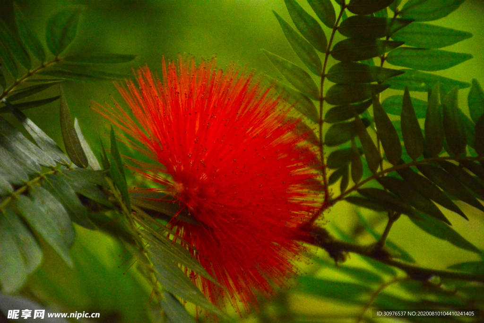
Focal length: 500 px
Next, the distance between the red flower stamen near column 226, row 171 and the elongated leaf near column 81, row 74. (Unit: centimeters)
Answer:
5 centimeters
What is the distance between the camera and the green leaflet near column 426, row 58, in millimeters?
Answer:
158 millimeters
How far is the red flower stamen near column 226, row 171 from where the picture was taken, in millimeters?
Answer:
145 millimeters
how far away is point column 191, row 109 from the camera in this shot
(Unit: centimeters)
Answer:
15 centimeters
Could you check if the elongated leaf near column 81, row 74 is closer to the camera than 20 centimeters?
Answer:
Yes
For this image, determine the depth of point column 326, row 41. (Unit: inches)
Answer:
6 inches
